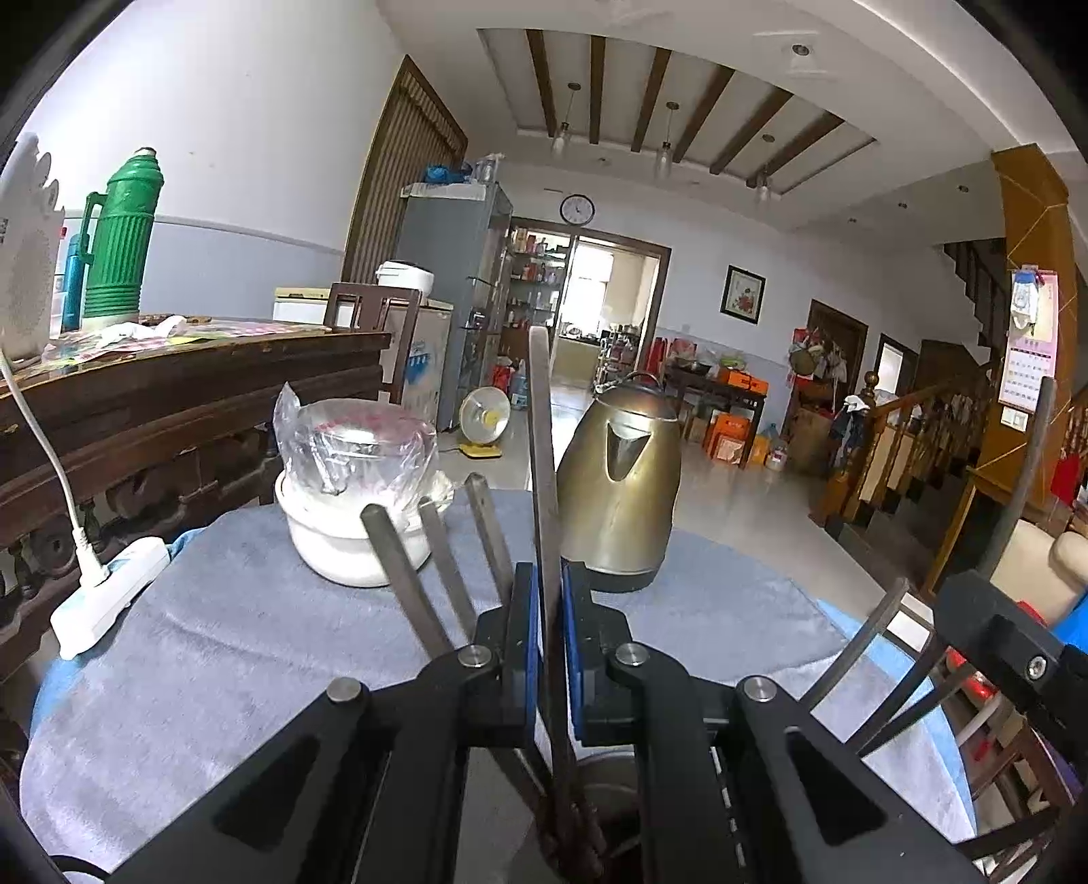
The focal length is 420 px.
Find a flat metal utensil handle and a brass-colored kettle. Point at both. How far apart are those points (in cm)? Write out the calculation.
Flat metal utensil handle: pixel (541, 435), depth: about 12.5 cm
Brass-colored kettle: pixel (621, 482), depth: about 43.2 cm
Difference across the image: about 8.7 cm
Depth difference = 43.2 - 12.5 = 30.7 cm
Distance = sqrt(difference across the image^2 + depth difference^2) = sqrt(8.7^2 + 30.7^2) = 31.9 cm
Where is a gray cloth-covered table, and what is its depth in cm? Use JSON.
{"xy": [224, 652], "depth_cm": 23.8}
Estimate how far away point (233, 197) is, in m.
1.091
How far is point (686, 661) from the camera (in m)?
0.364
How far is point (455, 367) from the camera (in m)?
2.903
